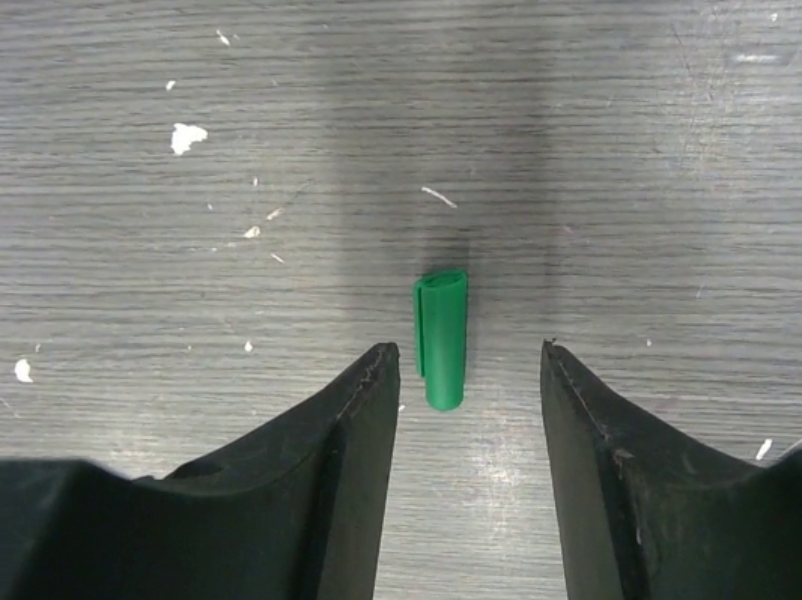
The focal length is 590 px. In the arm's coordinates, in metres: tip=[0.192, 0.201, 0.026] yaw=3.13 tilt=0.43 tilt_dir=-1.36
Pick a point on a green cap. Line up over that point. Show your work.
Green cap: at (440, 290)
Going straight down, the gripper lands at: (469, 328)
Gap right in the image ≈ -0.006 m
Gap up in the image ≈ 0.014 m
Image right, in the arm's axes = (cos(yaw), sin(yaw)) = (cos(3.13), sin(3.13)) = (-1.000, 0.012)
Image up, in the arm's axes = (-sin(yaw), cos(yaw)) = (-0.012, -1.000)
Move = gap right × image right + gap up × image up = -0.006 × (-1.000, 0.012) + 0.014 × (-0.012, -1.000) = (0.006, -0.014) m
New position = tip + move = (0.192, 0.201) + (0.006, -0.014) = (0.198, 0.187) m
Length of the move = √(0.006² + (-0.014)²) = 0.015 m
Lined up already (within 0.02 m)? 0.015 < 0.02, so yes
